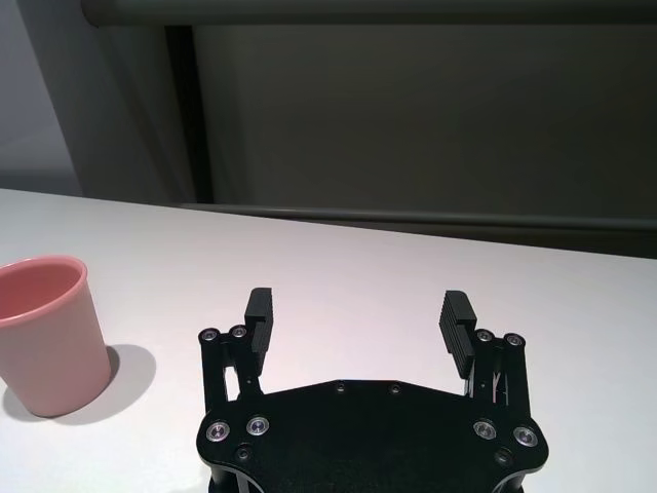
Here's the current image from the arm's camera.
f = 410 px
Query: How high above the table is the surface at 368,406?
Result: It's 0.120 m up.
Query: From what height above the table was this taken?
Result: The camera is at 0.211 m.
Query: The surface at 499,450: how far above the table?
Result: It's 0.119 m up.
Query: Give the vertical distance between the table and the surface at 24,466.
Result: Its height is 0.000 m.
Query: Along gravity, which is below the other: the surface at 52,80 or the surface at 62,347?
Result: The surface at 62,347 is lower.
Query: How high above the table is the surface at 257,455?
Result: Its height is 0.120 m.
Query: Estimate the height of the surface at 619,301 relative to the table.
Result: It's 0.000 m up.
